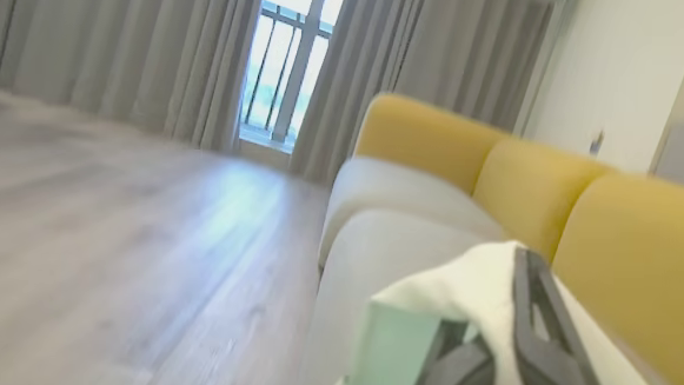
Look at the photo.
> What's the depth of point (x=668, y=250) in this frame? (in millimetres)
1046 millimetres
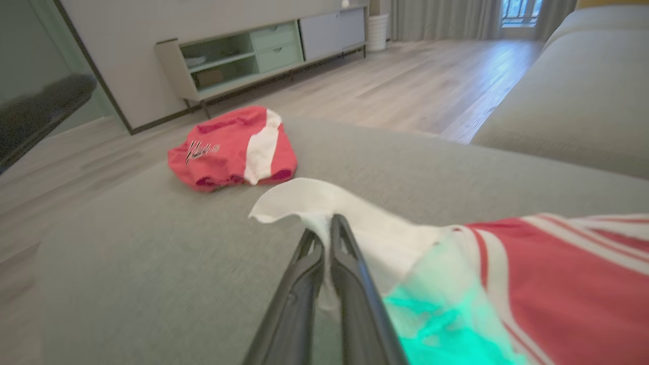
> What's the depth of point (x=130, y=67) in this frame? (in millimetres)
1638 millimetres
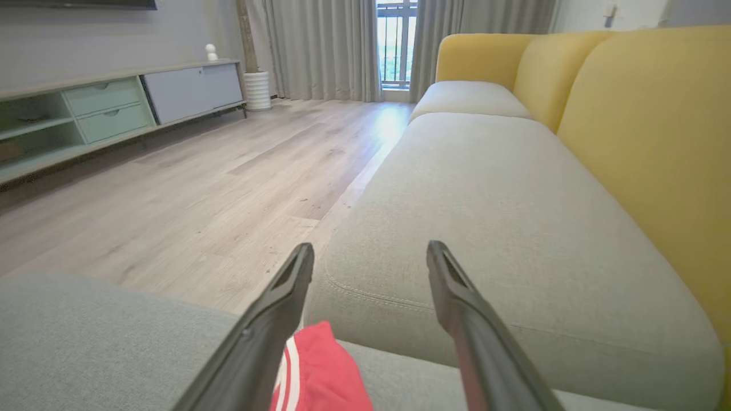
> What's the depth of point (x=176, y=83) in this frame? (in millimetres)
1906 millimetres
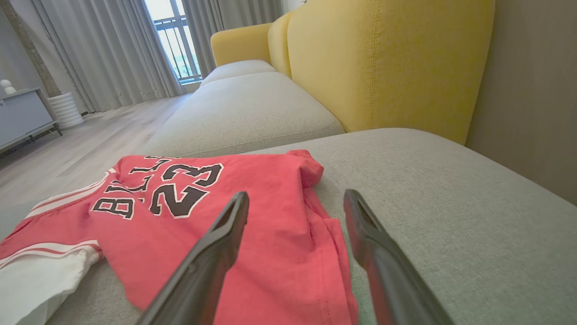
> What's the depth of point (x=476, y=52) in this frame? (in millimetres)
512 millimetres
